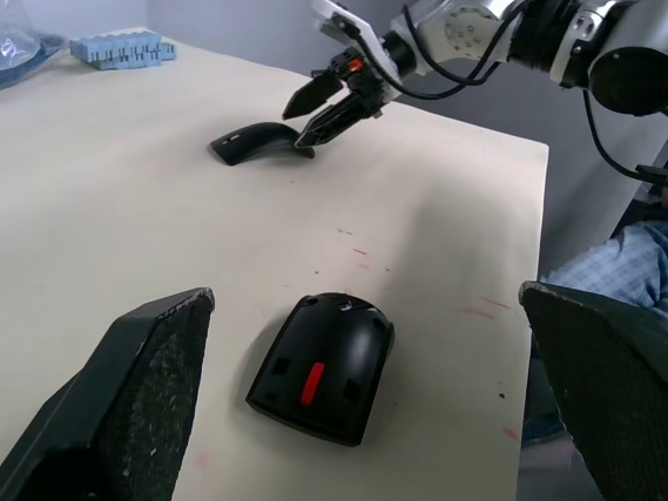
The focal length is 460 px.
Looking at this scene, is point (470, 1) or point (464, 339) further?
point (470, 1)

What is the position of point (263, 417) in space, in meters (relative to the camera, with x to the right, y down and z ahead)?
(-0.034, 0.080, 0.221)

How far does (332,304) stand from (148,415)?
0.612 ft

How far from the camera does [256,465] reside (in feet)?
0.652

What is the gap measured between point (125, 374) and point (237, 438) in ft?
0.529

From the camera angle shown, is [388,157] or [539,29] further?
[388,157]

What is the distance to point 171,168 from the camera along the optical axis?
43.2 cm

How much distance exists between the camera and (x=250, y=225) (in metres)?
0.368

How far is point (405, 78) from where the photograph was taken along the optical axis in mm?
459

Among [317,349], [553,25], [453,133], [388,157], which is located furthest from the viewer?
[453,133]

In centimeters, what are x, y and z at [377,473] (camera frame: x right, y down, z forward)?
(1.9, 9.9, 20.5)

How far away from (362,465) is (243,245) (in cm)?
18.6

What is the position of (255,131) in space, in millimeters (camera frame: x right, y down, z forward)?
(-83, -125, 488)

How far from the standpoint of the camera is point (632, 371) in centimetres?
6.9

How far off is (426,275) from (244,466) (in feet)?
0.660

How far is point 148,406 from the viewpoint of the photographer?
6.8 centimetres

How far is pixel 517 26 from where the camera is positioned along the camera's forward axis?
39.2 centimetres

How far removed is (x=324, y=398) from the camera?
212 mm

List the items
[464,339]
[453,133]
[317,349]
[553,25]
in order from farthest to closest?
[453,133], [553,25], [464,339], [317,349]

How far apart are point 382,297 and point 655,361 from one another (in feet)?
0.822

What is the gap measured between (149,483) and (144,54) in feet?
2.530

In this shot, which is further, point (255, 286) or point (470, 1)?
point (470, 1)

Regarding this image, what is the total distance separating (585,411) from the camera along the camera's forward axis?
0.265 feet
